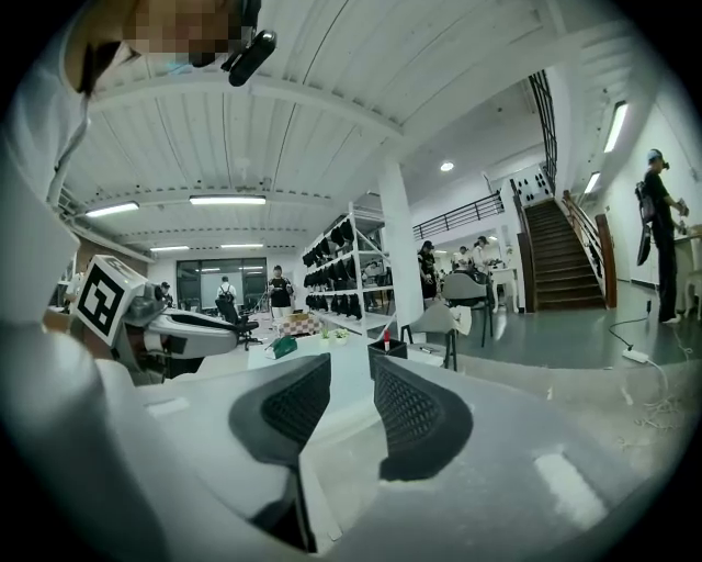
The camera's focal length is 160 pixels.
Please compute the straight-line distance between point (239, 249) and point (494, 341). Give it in m. Just the number.
5.76
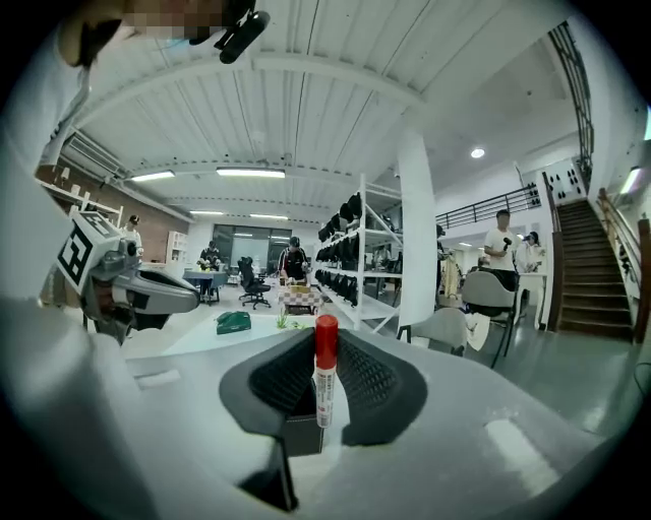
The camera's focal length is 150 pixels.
Please compute the straight-line distance between point (201, 195) and point (346, 287). Give it in m. Just the number.
4.71
